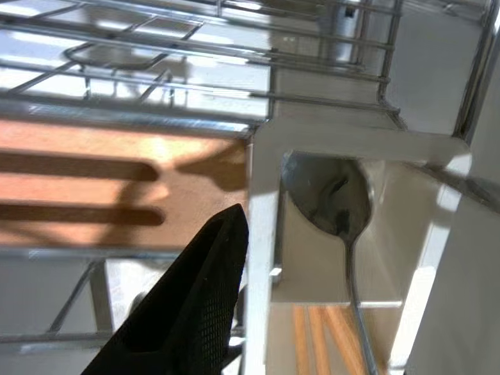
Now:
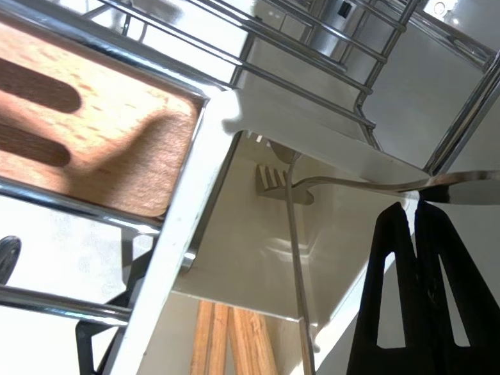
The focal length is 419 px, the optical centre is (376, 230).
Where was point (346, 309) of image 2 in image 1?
[421, 282]
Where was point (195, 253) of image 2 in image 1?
[280, 267]
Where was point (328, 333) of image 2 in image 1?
[413, 308]
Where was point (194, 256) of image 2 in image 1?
[280, 269]
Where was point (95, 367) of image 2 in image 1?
out of view
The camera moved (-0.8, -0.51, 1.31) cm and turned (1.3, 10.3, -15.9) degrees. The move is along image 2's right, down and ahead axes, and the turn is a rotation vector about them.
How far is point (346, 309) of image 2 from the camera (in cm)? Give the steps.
Same point in image 1: (421, 282)
Lens distortion: small
Without the rotation = (421, 282) rotated by (-1.3, -10.3, 15.9) degrees = (329, 292)
Parallax in x = 329 - 346 = -17 px
Pixels from centre = 329 - 376 = -47 px
Depth = (focal length * move right - pixels from centre * move ahead) / parallax = (419 * (-0.8) - (-47) * 1.31) / (-17) = (-335.2 - (-61.57)) / (-17) = -273.63 / (-17) = 16.1 cm
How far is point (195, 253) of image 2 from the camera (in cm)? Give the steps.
Same point in image 1: (280, 267)
Lens distortion: small
Without the rotation = (280, 267) rotated by (-1.3, -10.3, 15.9) degrees = (189, 239)
Parallax in y = 239 - 253 = -14 px
Pixels from centre = 239 - 230 = 9 px
Depth = (focal length * move down - pixels from centre * move ahead) / parallax = (419 * (-0.51) - 9 * 1.31) / (-14) = (-213.69 - 11.79) / (-14) = -225.48 / (-14) = 16.1 cm
